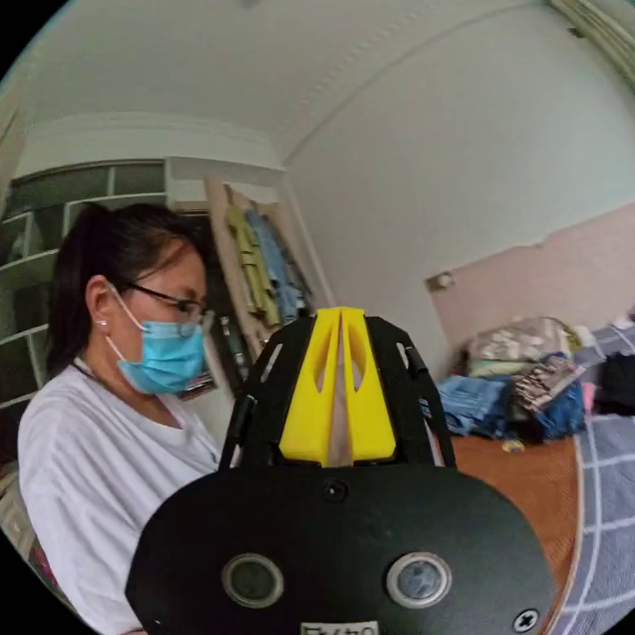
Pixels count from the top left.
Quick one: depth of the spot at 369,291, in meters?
Around 1.979 meters.
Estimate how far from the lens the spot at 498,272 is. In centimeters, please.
I'd estimate 122.3 centimeters.
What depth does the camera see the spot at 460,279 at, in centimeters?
141.6 centimeters, roughly.
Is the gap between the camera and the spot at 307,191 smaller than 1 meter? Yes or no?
No
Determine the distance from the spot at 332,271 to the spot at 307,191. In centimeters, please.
88.9 centimeters
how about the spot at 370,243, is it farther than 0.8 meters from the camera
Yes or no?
Yes
